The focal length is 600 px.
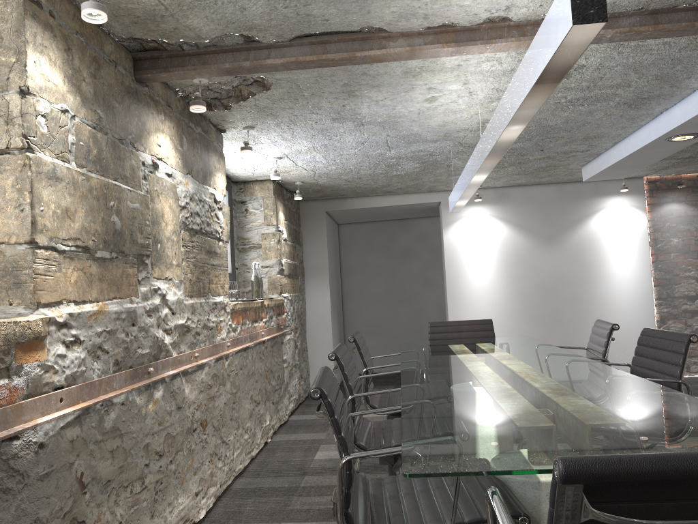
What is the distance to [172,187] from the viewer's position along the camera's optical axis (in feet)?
9.54

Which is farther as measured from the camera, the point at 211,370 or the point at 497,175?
the point at 497,175

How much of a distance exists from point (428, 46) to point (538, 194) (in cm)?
450

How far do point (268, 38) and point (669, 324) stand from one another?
531 cm

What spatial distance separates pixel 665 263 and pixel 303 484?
178 inches

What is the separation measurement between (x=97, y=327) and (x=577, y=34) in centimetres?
173

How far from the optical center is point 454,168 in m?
5.44

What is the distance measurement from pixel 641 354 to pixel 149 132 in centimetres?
253

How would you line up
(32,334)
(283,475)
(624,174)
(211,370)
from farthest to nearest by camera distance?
(624,174) > (283,475) > (211,370) > (32,334)

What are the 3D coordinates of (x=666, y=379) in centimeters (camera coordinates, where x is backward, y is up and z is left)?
(-249, -48, -131)

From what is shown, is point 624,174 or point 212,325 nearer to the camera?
point 212,325

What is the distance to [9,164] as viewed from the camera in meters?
1.77

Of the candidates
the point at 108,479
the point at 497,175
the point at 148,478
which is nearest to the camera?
the point at 108,479

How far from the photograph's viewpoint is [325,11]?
227cm

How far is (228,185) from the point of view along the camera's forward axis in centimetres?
522

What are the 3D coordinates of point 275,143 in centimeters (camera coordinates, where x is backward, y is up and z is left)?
(-420, 82, 51)

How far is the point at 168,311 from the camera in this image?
2.75m

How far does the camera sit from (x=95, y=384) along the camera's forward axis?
79.1 inches

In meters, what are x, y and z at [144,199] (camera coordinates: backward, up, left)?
(-2.56, 0.26, 0.87)

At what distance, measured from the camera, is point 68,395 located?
1.85m

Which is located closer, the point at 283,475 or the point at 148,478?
the point at 148,478

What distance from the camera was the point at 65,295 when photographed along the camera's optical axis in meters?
1.93

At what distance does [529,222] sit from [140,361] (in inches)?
201
